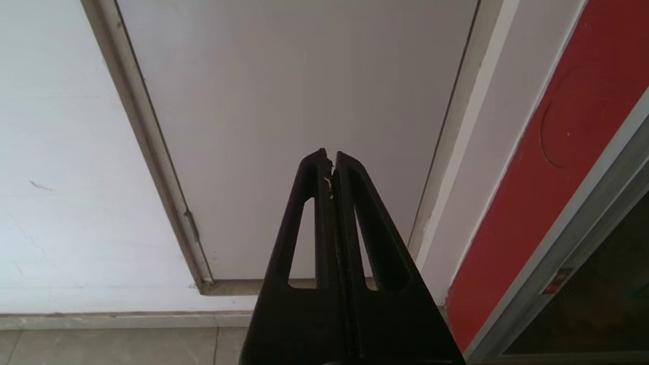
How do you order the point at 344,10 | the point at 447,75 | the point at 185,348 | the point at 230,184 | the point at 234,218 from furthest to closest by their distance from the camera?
the point at 185,348
the point at 234,218
the point at 230,184
the point at 447,75
the point at 344,10

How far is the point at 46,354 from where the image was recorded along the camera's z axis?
1.120 m

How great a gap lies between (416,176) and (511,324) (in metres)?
0.345

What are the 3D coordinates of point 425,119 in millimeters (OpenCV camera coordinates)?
(171, -109, 722)

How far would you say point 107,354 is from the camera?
44.39 inches

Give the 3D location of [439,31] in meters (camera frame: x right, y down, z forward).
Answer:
(0.163, -0.216, 0.602)

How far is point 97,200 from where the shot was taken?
781 mm

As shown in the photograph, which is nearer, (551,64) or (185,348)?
(551,64)

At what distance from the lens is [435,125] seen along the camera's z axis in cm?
73.3

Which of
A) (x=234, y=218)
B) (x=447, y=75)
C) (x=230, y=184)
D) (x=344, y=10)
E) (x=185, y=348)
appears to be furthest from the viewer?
(x=185, y=348)

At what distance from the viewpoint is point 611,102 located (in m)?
0.512

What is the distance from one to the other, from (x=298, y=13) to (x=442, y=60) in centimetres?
23.1

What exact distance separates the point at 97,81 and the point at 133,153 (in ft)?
0.481

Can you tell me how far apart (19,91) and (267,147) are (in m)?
0.397

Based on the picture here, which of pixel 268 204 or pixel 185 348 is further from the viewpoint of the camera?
pixel 185 348

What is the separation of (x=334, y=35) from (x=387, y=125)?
196 millimetres

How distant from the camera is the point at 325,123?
71.0cm

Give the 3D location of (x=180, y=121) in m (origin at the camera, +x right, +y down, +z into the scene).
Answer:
(-0.245, -0.105, 0.688)

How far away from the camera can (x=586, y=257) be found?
2.171 feet

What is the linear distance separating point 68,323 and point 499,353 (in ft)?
3.768

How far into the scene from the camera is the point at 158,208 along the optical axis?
806 mm

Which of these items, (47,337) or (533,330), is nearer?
(533,330)

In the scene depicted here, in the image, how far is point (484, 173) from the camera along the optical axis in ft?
2.554
